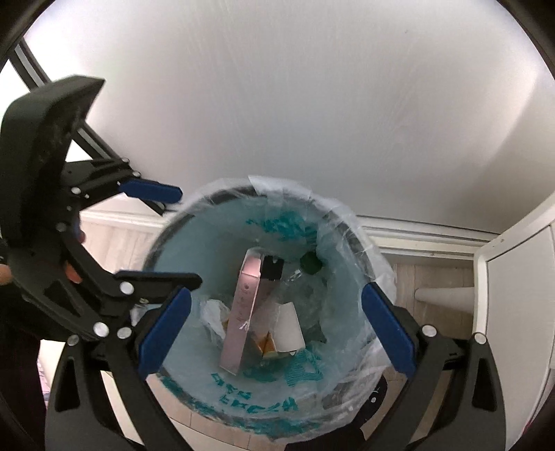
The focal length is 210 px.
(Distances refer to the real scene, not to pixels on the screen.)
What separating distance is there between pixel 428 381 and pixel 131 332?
0.101 metres

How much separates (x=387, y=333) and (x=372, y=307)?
0.057 ft

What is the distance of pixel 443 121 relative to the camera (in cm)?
19.4

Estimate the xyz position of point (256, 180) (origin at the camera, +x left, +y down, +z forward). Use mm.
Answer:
(20, -54, 215)

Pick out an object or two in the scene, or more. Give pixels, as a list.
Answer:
- white skirting board [416, 239]

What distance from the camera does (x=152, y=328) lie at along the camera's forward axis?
66 mm

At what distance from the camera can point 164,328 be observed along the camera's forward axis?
0.241 feet

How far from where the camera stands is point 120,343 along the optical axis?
0.170ft

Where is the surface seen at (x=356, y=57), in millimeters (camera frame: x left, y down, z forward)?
(-83, -182, 153)

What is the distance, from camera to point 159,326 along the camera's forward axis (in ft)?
0.227

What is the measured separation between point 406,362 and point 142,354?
0.094 meters

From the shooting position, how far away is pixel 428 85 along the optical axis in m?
0.156

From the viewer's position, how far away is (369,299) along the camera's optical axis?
9.4cm

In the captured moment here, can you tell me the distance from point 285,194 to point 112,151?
40.5cm

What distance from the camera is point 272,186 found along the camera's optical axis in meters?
0.210
